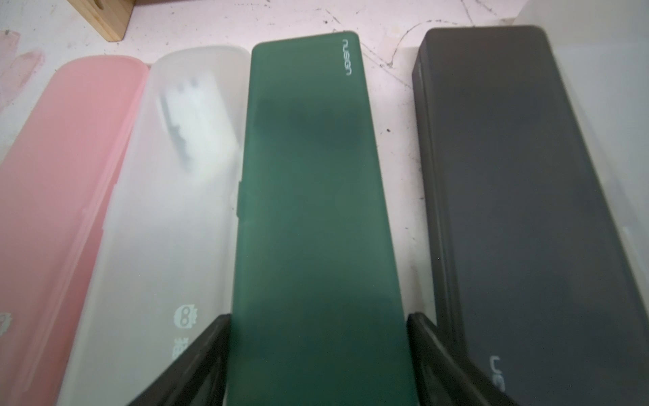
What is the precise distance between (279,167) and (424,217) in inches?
3.34

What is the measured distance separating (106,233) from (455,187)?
0.631 feet

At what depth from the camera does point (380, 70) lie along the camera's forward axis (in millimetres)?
165

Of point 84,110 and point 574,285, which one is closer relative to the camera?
point 574,285

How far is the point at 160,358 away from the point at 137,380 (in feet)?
0.044

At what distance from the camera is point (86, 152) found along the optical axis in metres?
0.139

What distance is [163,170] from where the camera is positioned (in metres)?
0.139

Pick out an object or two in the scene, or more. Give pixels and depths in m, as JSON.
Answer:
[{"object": "dark green case", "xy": [309, 193], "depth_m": 0.106}]

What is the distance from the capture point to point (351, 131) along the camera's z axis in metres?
0.118

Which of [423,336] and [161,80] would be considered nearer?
[423,336]

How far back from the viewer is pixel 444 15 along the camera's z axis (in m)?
0.178

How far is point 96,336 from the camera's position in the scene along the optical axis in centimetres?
12.0

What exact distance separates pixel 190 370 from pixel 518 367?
0.371 feet

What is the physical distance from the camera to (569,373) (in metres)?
0.082

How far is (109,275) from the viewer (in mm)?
131

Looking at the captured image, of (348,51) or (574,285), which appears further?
(348,51)

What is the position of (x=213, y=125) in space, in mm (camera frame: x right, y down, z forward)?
(-66, -42, 141)

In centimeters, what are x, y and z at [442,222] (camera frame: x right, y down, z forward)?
(5.7, 1.1, 10.5)
